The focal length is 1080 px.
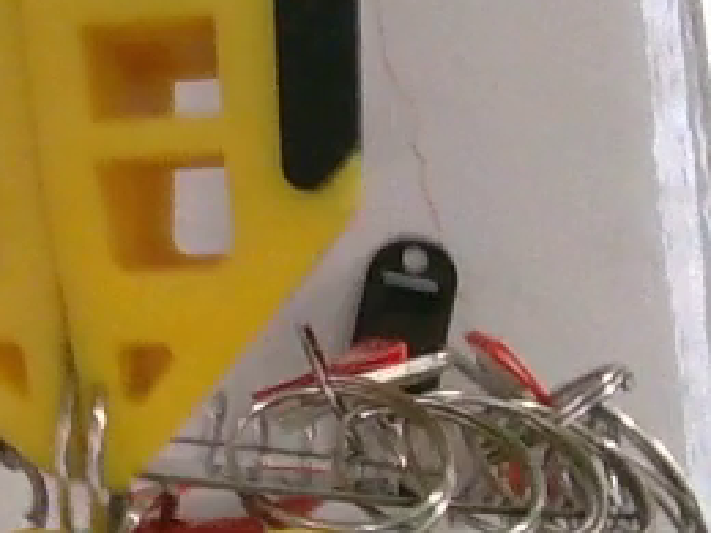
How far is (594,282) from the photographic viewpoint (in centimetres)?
27.8

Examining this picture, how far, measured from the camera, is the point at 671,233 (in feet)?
0.92

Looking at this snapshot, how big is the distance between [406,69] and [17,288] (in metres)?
0.20

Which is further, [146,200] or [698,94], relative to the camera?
[698,94]

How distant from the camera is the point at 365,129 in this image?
0.28 m

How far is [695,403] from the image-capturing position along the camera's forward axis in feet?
0.91

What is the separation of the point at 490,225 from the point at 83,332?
0.20 m

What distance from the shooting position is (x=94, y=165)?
82 millimetres

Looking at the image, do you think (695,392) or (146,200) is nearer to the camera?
(146,200)

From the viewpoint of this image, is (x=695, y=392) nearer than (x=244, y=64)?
No

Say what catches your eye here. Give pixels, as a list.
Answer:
- keyring (477, 476)

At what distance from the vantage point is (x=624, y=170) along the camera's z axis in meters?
0.28

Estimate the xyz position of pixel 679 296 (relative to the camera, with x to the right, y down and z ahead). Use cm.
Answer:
(7.6, 0.7, 27.9)

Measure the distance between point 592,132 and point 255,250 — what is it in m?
0.21

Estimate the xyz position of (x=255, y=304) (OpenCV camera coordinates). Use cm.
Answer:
(-0.8, 0.3, 8.7)

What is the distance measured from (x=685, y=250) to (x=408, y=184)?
0.221 ft

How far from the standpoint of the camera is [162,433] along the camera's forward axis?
9.2 centimetres

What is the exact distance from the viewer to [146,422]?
92mm
